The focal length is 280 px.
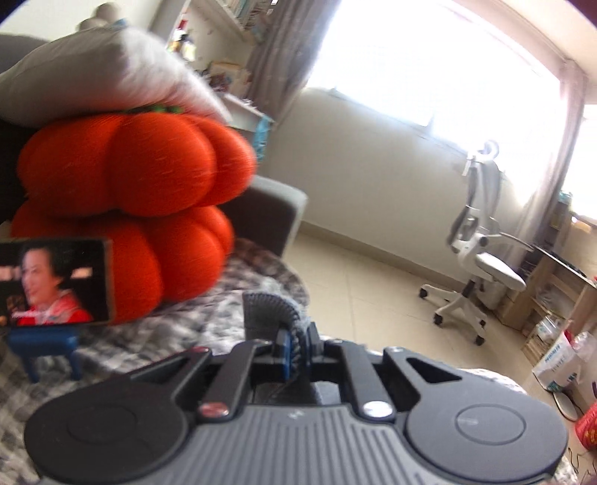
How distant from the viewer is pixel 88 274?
7.44 inches

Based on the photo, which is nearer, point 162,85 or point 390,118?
point 162,85

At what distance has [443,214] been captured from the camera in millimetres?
1926

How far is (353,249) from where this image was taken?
6.822 ft

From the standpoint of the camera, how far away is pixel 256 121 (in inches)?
55.06

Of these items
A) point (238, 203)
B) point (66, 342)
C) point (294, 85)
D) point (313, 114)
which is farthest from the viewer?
point (313, 114)

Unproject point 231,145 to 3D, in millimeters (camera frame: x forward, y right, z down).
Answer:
(317, -79, -145)

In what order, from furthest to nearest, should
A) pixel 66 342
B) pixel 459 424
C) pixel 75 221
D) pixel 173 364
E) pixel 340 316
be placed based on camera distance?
pixel 340 316
pixel 75 221
pixel 66 342
pixel 173 364
pixel 459 424

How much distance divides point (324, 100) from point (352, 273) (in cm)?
122.4

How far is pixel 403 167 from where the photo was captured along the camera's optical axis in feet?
6.063

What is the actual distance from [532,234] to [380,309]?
5.042ft

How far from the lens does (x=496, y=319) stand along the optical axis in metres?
1.831

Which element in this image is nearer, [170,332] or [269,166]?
[170,332]

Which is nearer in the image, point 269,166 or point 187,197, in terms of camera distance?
point 187,197

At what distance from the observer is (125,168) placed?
220 millimetres

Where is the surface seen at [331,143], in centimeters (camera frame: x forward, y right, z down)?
(183.5, 25.4, -84.5)

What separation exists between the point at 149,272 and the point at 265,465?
0.920 feet

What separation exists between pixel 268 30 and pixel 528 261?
8.674 feet

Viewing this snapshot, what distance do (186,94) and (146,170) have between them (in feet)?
0.538

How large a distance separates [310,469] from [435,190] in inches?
86.55

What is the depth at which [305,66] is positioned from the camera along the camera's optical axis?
1515 mm

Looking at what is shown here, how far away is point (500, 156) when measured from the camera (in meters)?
1.151

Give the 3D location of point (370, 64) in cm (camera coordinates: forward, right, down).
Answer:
(159.8, 54.6, -144.3)
